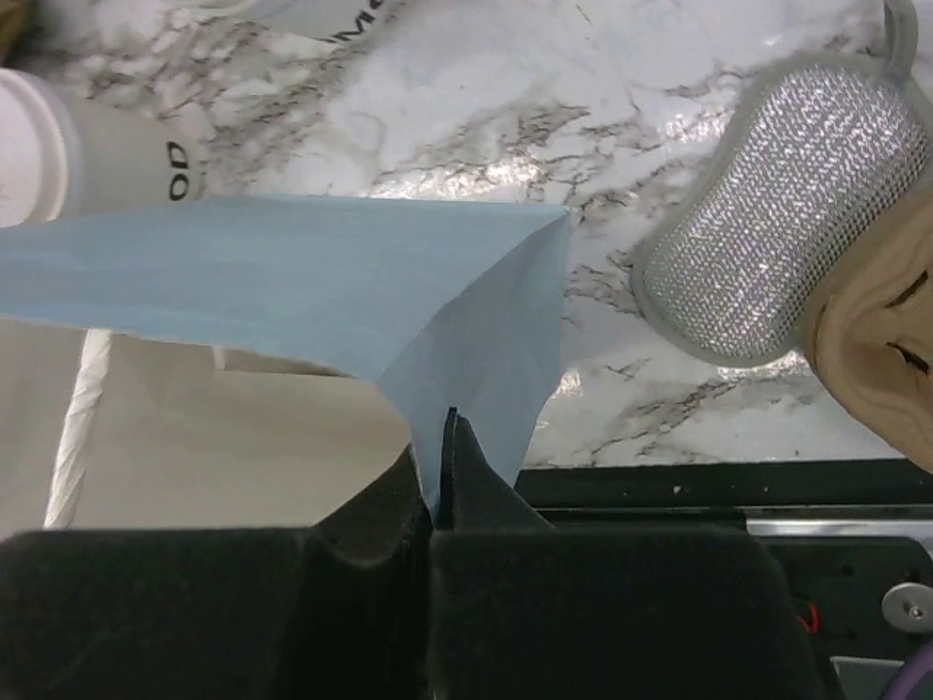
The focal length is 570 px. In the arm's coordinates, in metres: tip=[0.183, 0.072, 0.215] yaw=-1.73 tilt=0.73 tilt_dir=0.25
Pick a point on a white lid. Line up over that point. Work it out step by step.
White lid: at (34, 161)
Spot straight below the gripper: (577, 314)
Error right in the picture: about -0.262 m
Error up in the picture: about 0.088 m
Picture right, in the arm's axes = (cos(yaw), sin(yaw)) = (cos(-1.73), sin(-1.73)) = (-0.159, -0.987)
Picture up, in the arm's axes = (-sin(yaw), cos(yaw)) = (0.987, -0.159)
Move = error right * picture right + error up * picture up = -0.262 * (-0.159, -0.987) + 0.088 * (0.987, -0.159) = (0.129, 0.245) m
New position = tip + move = (0.183, 0.072) + (0.129, 0.245) = (0.312, 0.317) m
Length of the move = sqrt(0.129^2 + 0.245^2) = 0.277 m
Already lined up (within 0.02 m)? 0.277 >= 0.02, so no
